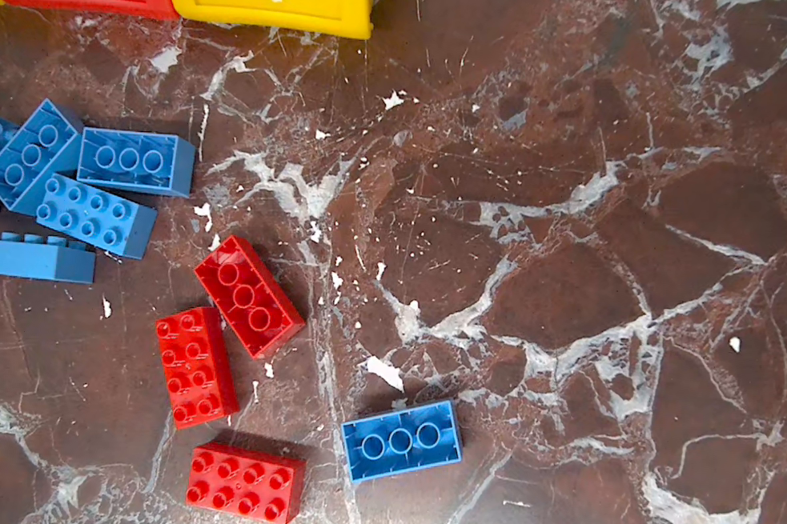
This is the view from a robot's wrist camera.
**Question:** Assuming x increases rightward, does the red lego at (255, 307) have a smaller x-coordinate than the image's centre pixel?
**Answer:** yes

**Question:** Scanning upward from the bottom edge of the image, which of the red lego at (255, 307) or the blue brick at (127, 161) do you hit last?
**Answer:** the blue brick

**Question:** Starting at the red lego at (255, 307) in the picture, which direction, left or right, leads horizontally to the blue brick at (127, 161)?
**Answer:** left

